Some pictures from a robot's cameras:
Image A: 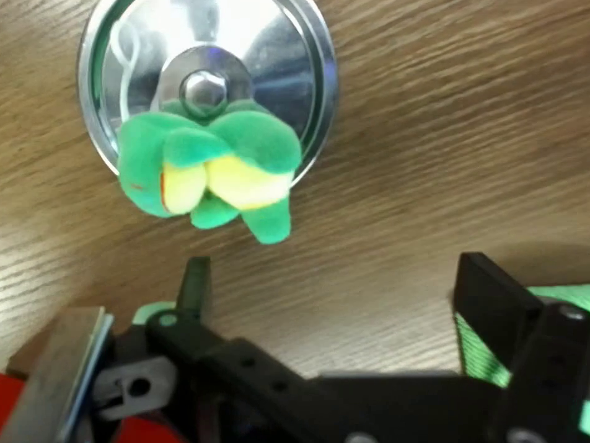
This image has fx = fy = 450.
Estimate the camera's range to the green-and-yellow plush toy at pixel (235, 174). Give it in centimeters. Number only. 13.7
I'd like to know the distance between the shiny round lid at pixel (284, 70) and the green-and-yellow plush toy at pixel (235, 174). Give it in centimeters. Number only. 5.1
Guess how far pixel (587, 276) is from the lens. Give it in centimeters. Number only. 20.0
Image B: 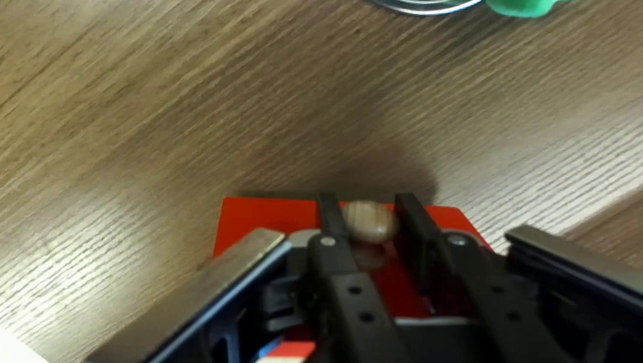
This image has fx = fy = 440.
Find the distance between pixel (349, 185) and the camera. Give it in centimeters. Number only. 21.5
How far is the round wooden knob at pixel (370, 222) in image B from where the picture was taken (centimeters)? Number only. 16.3
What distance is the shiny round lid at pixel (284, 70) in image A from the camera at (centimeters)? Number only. 16.5
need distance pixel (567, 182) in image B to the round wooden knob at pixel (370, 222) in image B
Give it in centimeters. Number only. 11.9
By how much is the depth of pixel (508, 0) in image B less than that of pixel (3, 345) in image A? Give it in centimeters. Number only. 5.5
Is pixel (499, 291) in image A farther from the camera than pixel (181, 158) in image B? no
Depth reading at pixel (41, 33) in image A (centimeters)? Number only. 15.8
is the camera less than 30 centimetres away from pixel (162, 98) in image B yes
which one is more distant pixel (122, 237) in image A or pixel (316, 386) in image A pixel (122, 237) in image A
